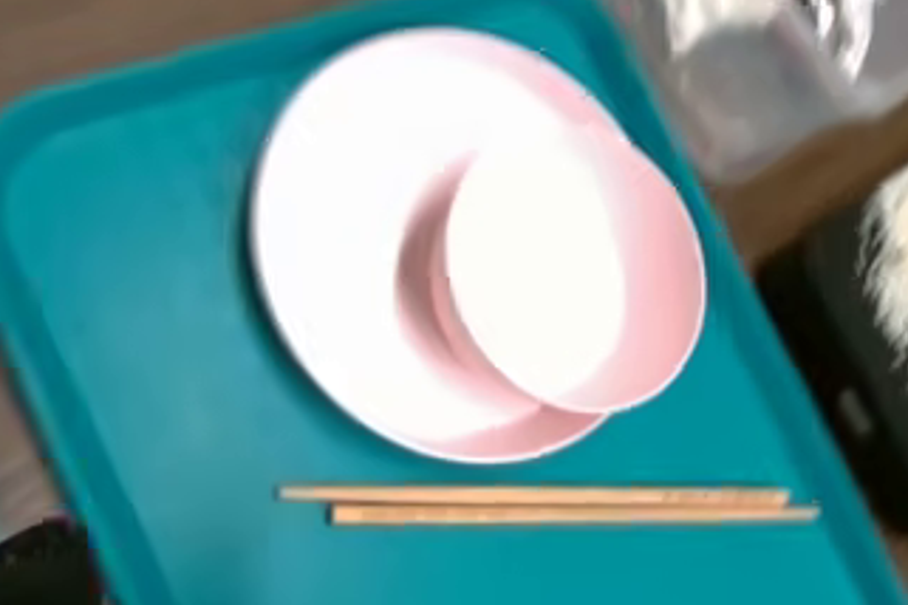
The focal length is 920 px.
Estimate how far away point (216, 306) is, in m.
0.347
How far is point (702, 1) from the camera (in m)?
0.484
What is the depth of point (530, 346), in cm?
37.6
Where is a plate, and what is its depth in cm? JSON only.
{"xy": [329, 286], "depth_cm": 36.0}
